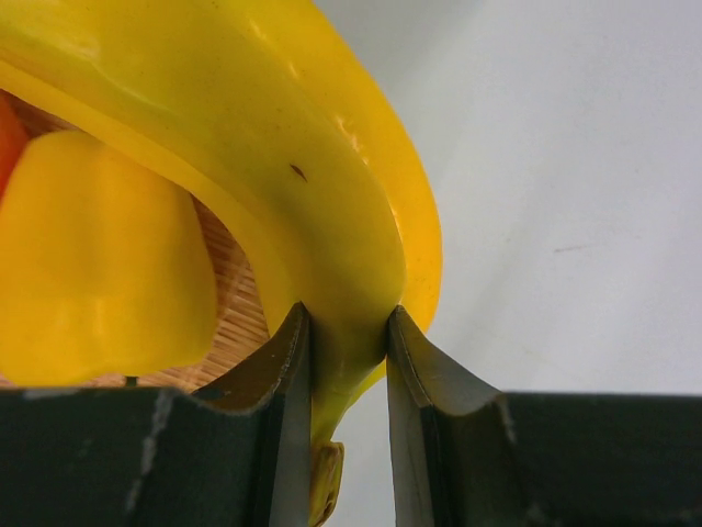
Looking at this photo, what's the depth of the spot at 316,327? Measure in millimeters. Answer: It's 137 millimeters away.
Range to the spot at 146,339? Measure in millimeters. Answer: 141 millimeters from the camera.
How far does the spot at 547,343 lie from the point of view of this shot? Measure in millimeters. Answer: The depth is 284 millimeters.
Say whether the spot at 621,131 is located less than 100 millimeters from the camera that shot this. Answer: no
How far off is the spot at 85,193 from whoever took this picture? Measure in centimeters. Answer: 13.6 centimeters or so.
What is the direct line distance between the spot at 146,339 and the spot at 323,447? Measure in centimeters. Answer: 6.8 centimeters or so.
